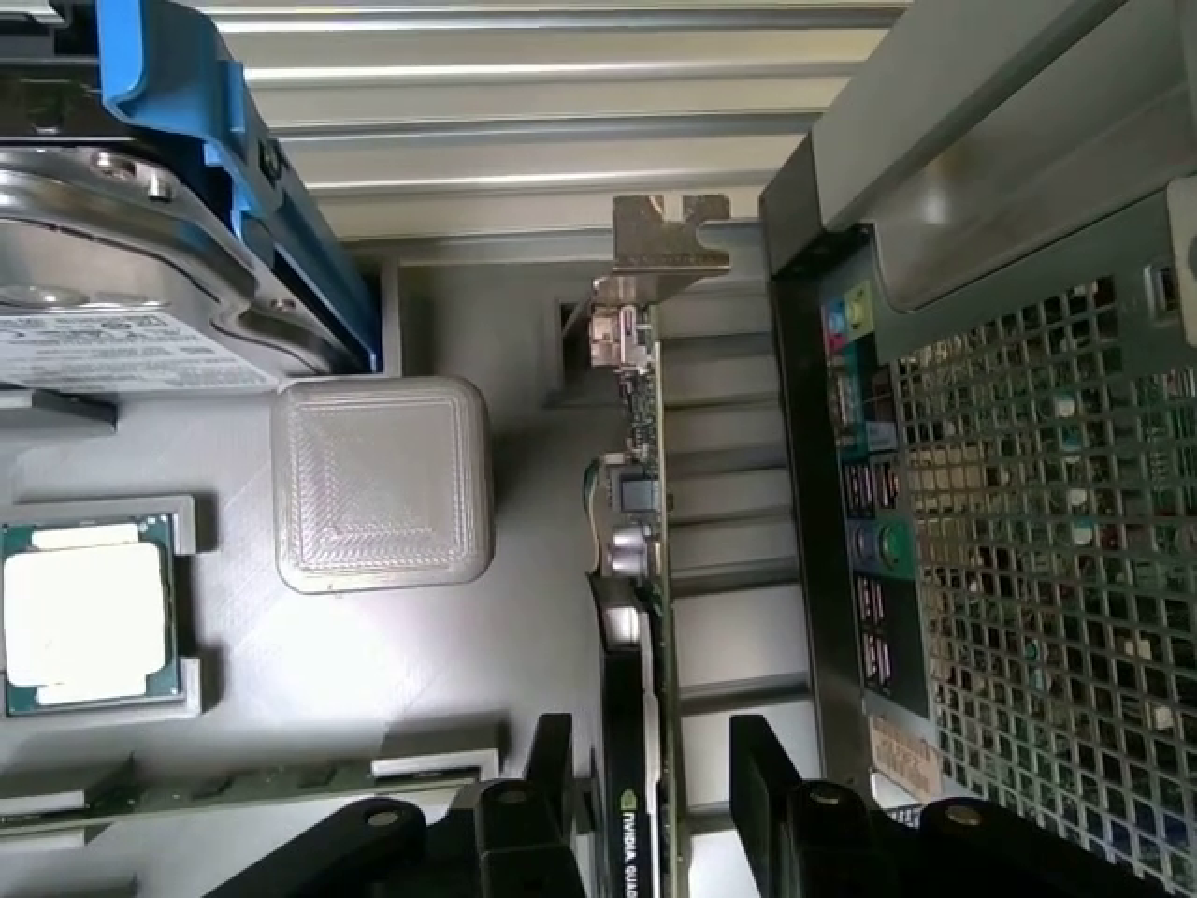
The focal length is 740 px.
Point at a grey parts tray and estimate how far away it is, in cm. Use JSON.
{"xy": [380, 457], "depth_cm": 9.8}
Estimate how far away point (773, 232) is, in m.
0.237
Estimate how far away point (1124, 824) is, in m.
0.132
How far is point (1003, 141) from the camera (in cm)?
14.6
